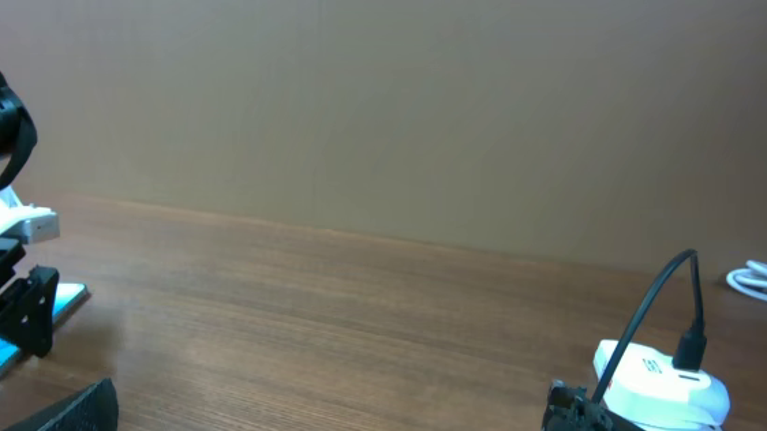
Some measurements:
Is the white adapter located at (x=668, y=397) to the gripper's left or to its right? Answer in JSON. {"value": "right"}
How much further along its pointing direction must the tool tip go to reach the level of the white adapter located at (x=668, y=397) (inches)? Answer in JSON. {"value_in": 5.9}
